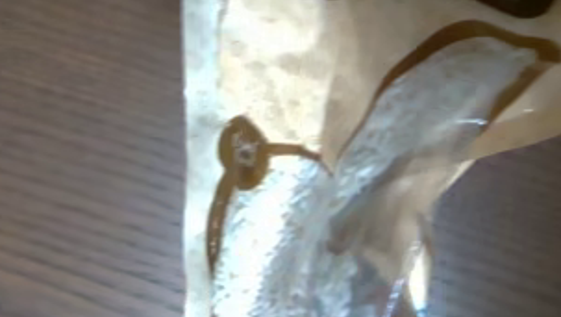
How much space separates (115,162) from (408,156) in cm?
10.4

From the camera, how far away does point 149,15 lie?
7.59 inches

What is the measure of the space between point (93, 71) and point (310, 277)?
100mm

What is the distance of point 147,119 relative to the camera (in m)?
0.203

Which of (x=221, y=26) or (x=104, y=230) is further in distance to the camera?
(x=104, y=230)

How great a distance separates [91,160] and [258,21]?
77 millimetres

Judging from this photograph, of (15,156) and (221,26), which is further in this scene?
(15,156)

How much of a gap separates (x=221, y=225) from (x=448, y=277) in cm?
8.0

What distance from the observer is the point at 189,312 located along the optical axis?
0.198 metres

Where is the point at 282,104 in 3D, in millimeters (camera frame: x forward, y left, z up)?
(181, 0, 16)

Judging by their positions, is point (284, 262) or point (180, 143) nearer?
point (284, 262)

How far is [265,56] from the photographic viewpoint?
0.184 metres

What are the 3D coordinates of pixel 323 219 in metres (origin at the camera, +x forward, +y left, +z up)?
(0.163, -0.011, -0.016)

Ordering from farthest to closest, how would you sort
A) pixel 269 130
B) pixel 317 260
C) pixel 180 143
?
pixel 180 143
pixel 269 130
pixel 317 260

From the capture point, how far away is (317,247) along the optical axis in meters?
0.163

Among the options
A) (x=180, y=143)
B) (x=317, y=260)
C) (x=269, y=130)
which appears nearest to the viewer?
(x=317, y=260)

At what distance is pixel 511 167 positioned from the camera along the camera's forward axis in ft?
0.650

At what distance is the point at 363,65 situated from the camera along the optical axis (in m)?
0.160

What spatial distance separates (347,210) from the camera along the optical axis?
16.0 centimetres

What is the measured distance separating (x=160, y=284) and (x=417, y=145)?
0.114 m

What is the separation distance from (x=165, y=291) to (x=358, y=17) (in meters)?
0.121

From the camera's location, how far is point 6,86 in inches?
7.99

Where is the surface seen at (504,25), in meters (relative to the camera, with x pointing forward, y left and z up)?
(0.137, -0.050, 0.030)
